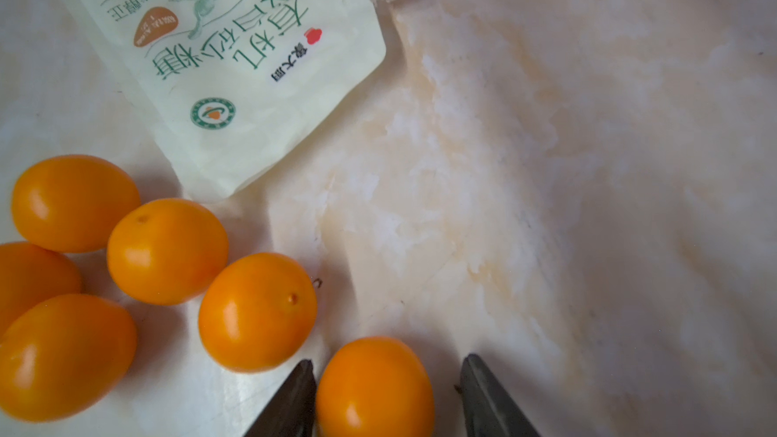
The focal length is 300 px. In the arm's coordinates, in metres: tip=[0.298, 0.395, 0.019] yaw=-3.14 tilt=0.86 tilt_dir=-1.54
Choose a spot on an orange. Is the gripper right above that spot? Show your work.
Orange: pixel (75, 194)
Going straight down, the gripper lands at: (384, 373)
Gap right in the image ≈ -0.104 m
Gap up in the image ≈ 0.052 m
Image right, in the arm's axes = (cos(yaw), sin(yaw)) = (cos(-3.14), sin(-3.14)) = (-1.000, -0.002)
Image up, in the arm's axes = (-sin(yaw), cos(yaw)) = (0.002, -1.000)
Move = gap right · image right + gap up · image up = -0.104 · (-1.000, -0.002) + 0.052 · (0.002, -1.000) = (0.104, -0.052) m
New position = tip + move = (0.298, 0.395) + (0.104, -0.052) = (0.402, 0.343) m
Length of the move = √(0.104² + (-0.052)²) = 0.116 m
Lined up (within 0.02 m)? 0.116 ≥ 0.02, so no
